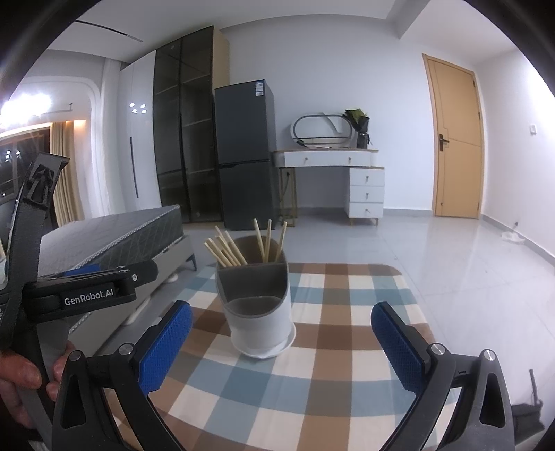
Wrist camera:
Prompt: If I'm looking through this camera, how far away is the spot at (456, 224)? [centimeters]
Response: 190.1 cm

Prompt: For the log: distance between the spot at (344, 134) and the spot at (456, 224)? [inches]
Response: 66.0 in

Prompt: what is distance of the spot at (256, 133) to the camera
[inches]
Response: 65.7 in

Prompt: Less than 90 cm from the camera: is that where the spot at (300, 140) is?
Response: no

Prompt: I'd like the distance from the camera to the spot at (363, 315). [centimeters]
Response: 40.0 cm

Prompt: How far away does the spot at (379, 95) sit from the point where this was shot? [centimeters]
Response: 179.1 cm

